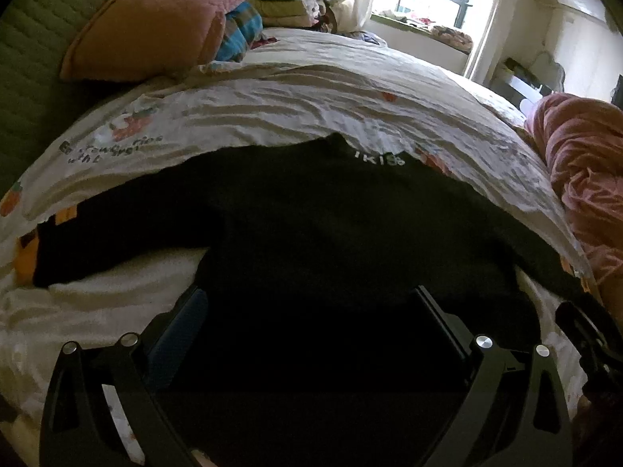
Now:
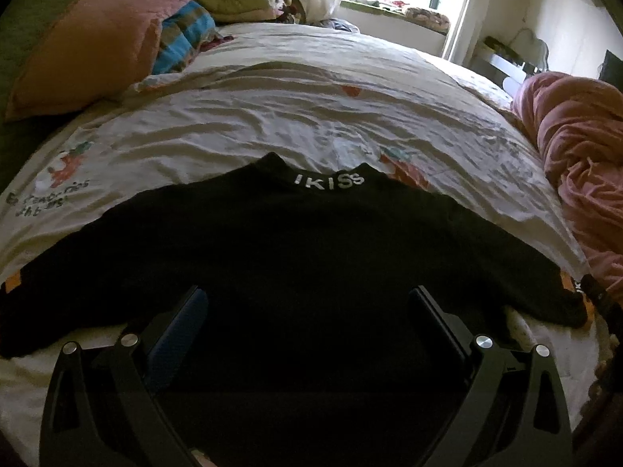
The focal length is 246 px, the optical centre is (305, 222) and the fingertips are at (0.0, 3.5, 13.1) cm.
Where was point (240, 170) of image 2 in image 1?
[309, 142]
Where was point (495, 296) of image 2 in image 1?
[508, 253]
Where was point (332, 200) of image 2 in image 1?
[382, 171]
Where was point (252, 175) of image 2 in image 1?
[321, 146]
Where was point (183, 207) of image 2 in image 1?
[267, 160]
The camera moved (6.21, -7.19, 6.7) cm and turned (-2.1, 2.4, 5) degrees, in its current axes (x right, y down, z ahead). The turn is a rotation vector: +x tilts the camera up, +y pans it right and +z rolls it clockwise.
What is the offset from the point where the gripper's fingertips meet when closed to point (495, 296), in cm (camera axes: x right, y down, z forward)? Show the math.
Match in image 1: (508, 253)
Lens distortion: too large to triangulate
Depth by eye ≈ 21.8 cm
Right of the camera ≈ 22.5 cm
Down from the camera ≈ 8.8 cm
From the fingertips = (right, down, depth) - fingertips = (22.5, 8.8, 21.8) - (0.0, 3.5, 13.1) = (22.5, 5.3, 8.7) cm
Would the fingertips close on that exact spot? no
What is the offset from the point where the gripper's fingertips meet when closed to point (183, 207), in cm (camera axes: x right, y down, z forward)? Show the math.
Match in image 1: (267, 160)
Lens distortion: too large to triangulate
Depth by eye ≈ 25.2 cm
Right of the camera ≈ -13.7 cm
Down from the camera ≈ -1.8 cm
From the fingertips = (right, down, depth) - fingertips = (-13.7, -1.8, 25.2) - (0.0, 3.5, 13.1) = (-13.7, -5.3, 12.1) cm
Would the fingertips close on that exact spot? no
